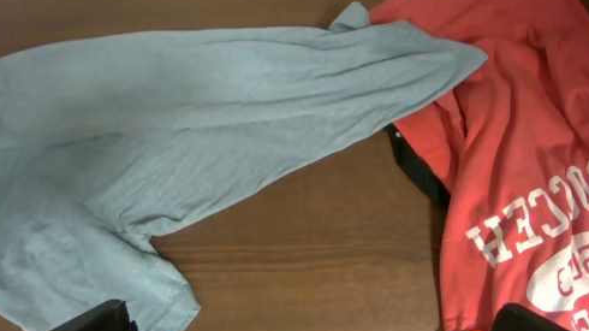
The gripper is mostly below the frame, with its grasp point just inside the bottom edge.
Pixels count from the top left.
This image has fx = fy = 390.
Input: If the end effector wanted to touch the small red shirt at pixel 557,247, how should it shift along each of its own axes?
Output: 9.5 inches to the right, then 5.8 inches down, then 9.9 inches forward
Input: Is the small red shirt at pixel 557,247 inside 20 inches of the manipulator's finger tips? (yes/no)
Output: yes
